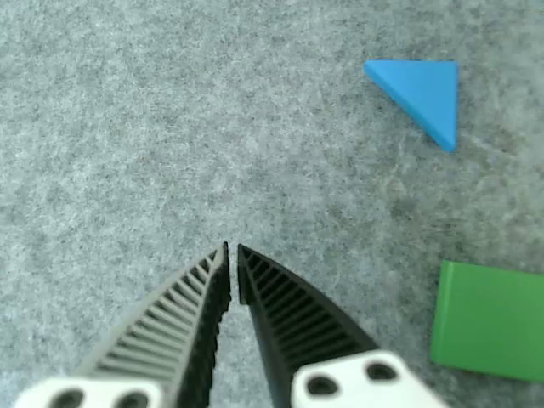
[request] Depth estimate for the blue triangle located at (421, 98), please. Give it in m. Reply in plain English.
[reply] From where the picture was taken, the blue triangle located at (421, 98) is about 0.145 metres away.
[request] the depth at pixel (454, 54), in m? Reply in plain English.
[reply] Pixel (454, 54) lies at roughly 0.157 metres from the camera.
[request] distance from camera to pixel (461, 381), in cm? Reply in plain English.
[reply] Along the camera's viewing axis, pixel (461, 381) is 13.7 centimetres out.
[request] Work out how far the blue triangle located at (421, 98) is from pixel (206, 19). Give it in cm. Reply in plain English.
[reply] Between the blue triangle located at (421, 98) and pixel (206, 19), the distance is 10.3 centimetres.
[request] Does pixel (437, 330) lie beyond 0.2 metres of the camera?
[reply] No
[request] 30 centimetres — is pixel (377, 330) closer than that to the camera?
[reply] Yes
